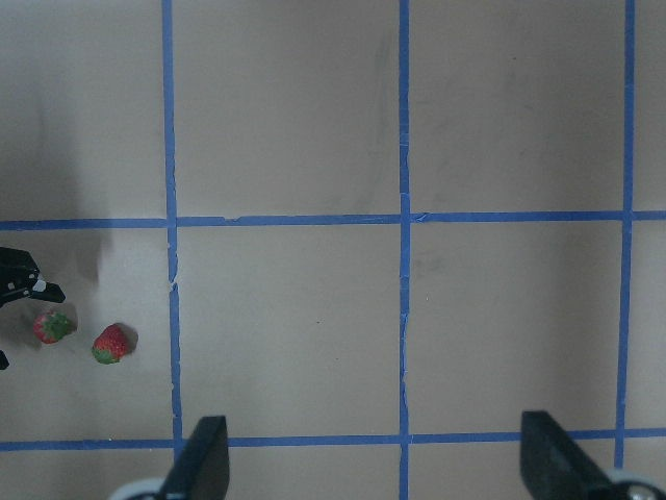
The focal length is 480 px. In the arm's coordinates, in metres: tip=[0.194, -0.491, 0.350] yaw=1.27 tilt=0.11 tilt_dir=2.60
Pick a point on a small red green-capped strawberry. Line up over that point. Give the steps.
Small red green-capped strawberry: pixel (52, 325)
Where the gripper would land: (341, 306)
Gap right in the picture ≈ -0.291 m
Gap up in the picture ≈ -0.008 m
Picture right, in the arm's axes = (cos(yaw), sin(yaw)) = (cos(1.27), sin(1.27)) = (0.296, 0.955)
Picture up, in the arm's axes = (-sin(yaw), cos(yaw)) = (-0.955, 0.296)
Move = gap right * picture right + gap up * picture up = -0.291 * (0.296, 0.955) + (-0.008) * (-0.955, 0.296) = (-0.078, -0.280) m
New position = tip + move = (0.194, -0.491) + (-0.078, -0.280) = (0.116, -0.771) m
Length of the move = sqrt((-0.078)^2 + (-0.280)^2) = 0.291 m
Lined up before the move (within 0.02 m)? 0.291 >= 0.02, so no
